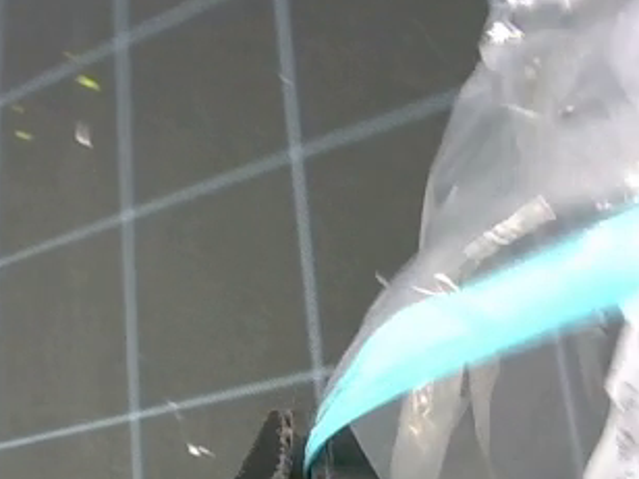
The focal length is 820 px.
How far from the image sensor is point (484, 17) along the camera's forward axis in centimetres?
36.5

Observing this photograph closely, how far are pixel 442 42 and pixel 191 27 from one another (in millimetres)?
149

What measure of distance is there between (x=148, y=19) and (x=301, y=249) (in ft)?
0.59

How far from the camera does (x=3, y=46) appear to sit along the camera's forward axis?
0.53 m

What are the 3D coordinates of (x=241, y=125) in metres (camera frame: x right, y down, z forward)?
(-0.039, -0.055, 0.415)

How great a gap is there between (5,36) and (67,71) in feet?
0.24

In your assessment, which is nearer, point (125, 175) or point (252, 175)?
point (252, 175)

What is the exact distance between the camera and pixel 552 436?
289 millimetres

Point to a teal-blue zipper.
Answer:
(596,264)

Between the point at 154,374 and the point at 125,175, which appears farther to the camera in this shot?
the point at 125,175

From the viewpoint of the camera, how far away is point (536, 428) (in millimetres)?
291

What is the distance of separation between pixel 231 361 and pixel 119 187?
0.13m

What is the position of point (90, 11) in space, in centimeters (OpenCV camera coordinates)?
(-13.5, -13.3, 49.9)

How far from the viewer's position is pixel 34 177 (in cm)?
48.2

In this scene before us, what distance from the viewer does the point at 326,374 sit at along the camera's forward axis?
1.150 feet

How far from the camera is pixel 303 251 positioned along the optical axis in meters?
0.38

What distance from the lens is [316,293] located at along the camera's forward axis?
36.5cm
